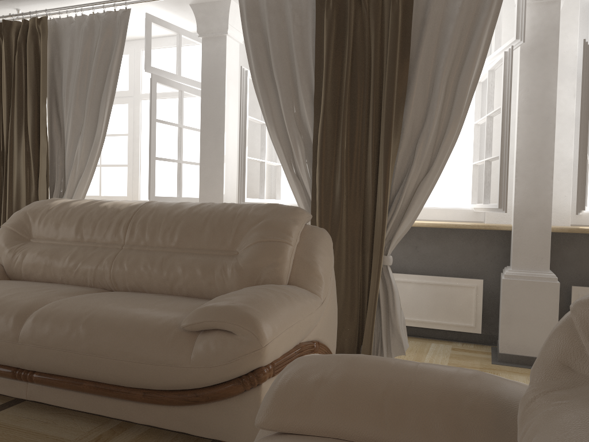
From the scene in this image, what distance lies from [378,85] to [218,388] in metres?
1.86

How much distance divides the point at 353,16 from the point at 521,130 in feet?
3.83

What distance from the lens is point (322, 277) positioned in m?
2.32

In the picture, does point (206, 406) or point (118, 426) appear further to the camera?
point (118, 426)

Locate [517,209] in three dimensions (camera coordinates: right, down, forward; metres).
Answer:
(1.30, -0.07, 2.97)

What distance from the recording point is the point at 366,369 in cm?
106

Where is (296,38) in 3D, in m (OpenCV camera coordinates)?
(0.01, -1.08, 3.03)

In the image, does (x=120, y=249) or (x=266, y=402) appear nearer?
(x=266, y=402)

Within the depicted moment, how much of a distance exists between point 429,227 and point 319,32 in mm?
1377

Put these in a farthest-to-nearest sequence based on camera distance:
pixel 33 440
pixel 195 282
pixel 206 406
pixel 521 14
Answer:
pixel 521 14, pixel 195 282, pixel 33 440, pixel 206 406

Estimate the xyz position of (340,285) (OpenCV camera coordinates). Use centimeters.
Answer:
(26, 36, 286)

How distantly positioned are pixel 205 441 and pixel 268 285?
63 cm

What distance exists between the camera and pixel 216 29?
3.61 meters

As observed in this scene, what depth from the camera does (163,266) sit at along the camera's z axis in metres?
2.40

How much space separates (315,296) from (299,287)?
0.08m

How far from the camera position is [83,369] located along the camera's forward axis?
189 centimetres

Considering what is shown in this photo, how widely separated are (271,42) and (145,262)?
60.5 inches

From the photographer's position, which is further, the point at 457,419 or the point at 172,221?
the point at 172,221

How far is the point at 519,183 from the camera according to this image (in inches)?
117

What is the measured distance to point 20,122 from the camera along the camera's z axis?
376 cm

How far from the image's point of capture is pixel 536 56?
9.57ft

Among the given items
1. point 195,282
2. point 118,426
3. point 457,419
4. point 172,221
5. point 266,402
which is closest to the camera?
point 457,419

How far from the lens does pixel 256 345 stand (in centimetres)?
166
